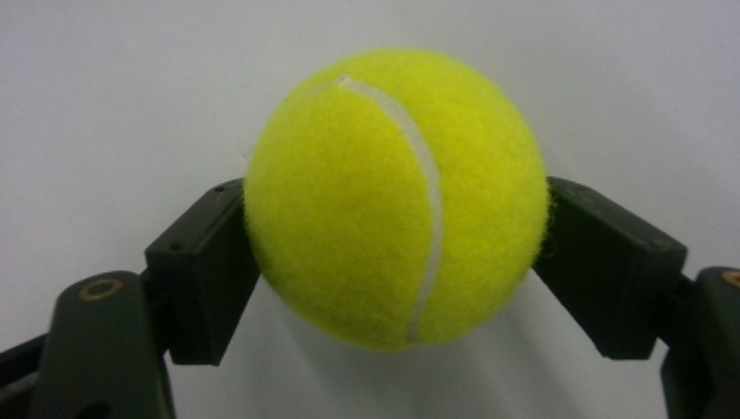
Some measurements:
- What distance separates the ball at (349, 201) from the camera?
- 2.5 in.
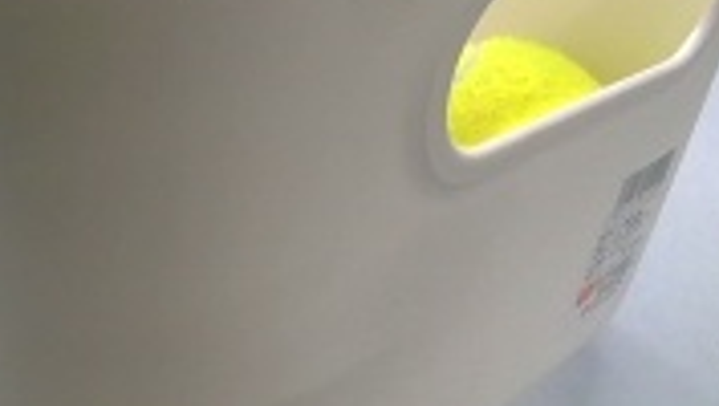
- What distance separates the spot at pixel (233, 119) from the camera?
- 3.6 in.
